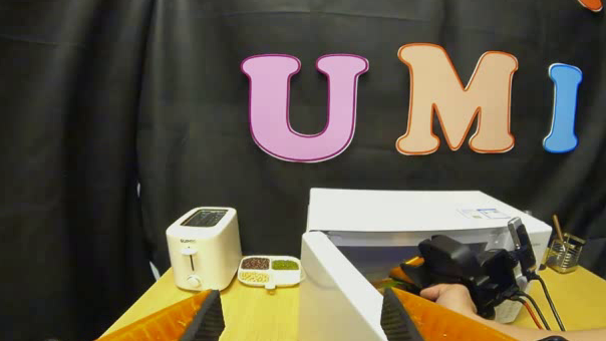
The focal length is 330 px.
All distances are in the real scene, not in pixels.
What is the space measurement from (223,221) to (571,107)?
1.073m

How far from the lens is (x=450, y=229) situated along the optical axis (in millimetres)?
450

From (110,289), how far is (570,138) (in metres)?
1.420

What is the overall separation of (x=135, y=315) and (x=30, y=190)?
358 mm

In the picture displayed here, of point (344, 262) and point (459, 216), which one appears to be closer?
point (344, 262)

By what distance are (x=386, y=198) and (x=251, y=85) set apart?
46.7cm

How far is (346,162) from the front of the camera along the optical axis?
2.669ft

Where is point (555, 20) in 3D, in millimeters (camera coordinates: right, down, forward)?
(829, -536, 685)

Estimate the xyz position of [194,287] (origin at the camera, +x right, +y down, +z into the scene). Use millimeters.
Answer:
(-231, 286, 617)

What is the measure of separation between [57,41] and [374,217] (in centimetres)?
78.7

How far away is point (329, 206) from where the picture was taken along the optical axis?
574 millimetres

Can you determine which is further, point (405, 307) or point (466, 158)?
point (466, 158)

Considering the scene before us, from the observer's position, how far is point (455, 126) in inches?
30.27

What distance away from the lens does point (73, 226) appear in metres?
0.587

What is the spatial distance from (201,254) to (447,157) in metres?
0.657

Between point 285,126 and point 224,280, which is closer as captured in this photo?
point 224,280

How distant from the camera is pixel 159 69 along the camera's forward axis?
30.40 inches

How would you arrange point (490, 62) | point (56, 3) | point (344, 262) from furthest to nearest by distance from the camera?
point (490, 62)
point (56, 3)
point (344, 262)

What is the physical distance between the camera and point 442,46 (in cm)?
73.6

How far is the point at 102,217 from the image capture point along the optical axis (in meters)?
0.681

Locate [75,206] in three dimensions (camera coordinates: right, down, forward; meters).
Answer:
(-0.519, 0.101, 0.597)

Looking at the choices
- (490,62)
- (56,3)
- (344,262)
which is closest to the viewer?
(344,262)

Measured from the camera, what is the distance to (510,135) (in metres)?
0.762
